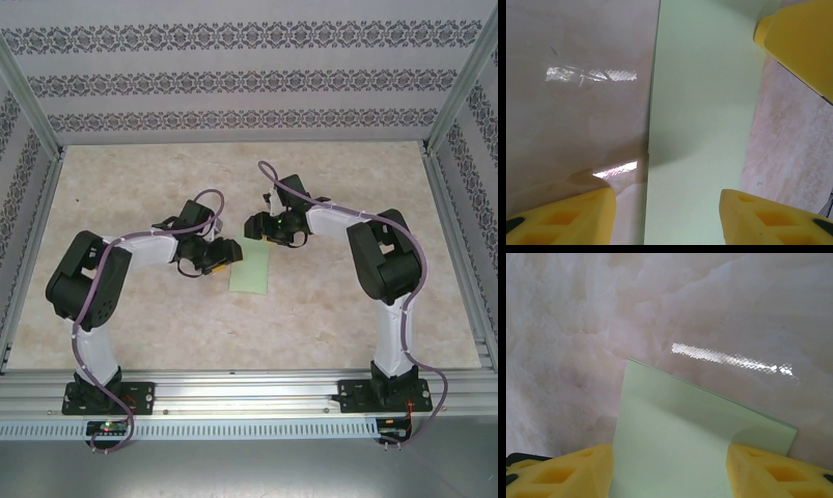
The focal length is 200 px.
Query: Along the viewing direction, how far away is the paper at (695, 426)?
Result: 10.4 cm.
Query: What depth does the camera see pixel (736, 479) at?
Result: 8.2 cm.
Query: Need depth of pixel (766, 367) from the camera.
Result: 8.2 cm.
